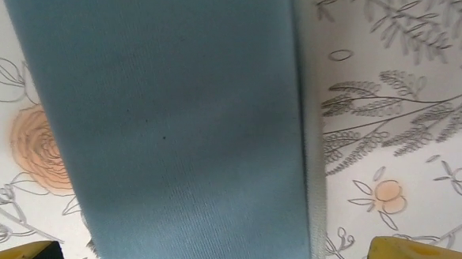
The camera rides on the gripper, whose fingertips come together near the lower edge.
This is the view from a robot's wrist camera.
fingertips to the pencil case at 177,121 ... 4.2 cm
